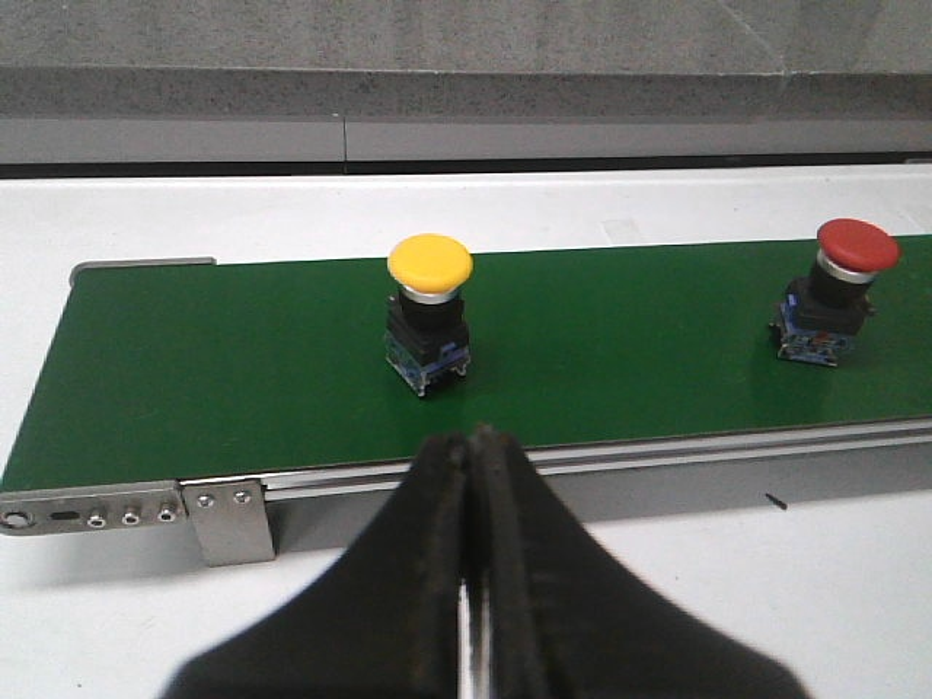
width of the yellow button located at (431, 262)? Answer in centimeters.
3.8 centimeters
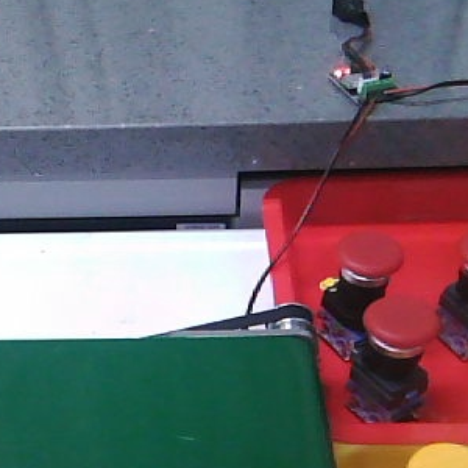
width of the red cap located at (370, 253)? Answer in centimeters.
3.6 centimeters
